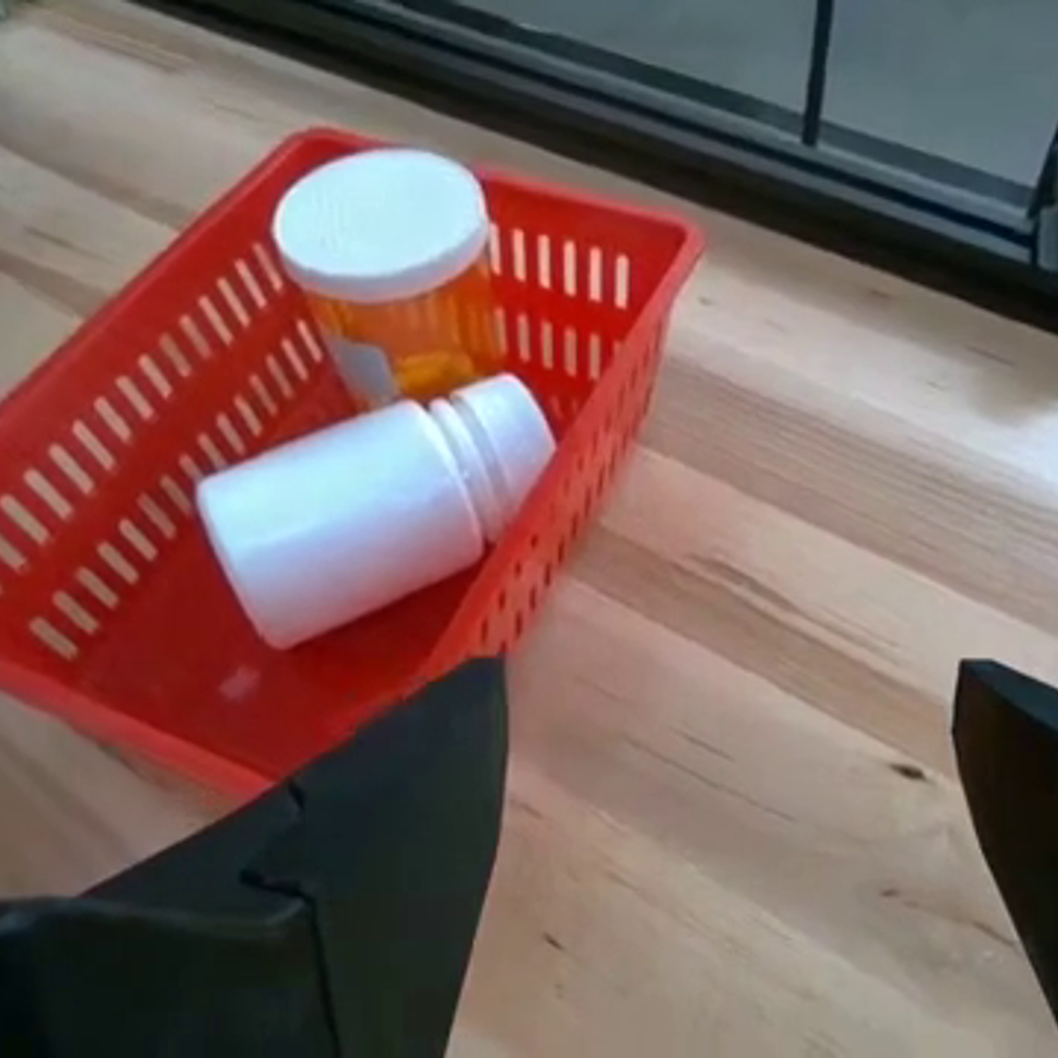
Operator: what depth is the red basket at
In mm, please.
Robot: About 197 millimetres from the camera.
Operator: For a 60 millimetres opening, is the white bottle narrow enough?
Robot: yep
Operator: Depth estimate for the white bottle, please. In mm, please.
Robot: It's 195 millimetres away.
